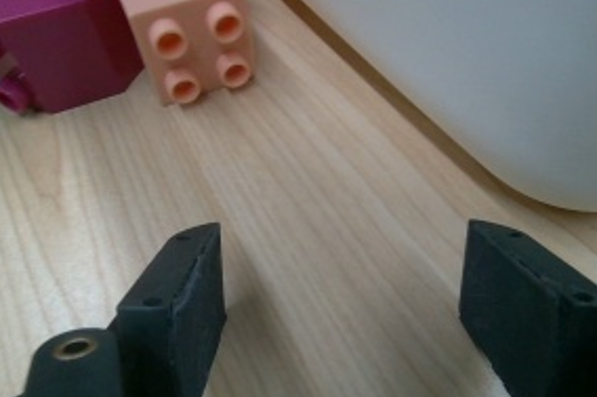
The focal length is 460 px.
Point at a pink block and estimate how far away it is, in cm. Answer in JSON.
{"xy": [186, 7], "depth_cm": 11.8}
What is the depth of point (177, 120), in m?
0.139
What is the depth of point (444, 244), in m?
0.117
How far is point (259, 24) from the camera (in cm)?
16.3
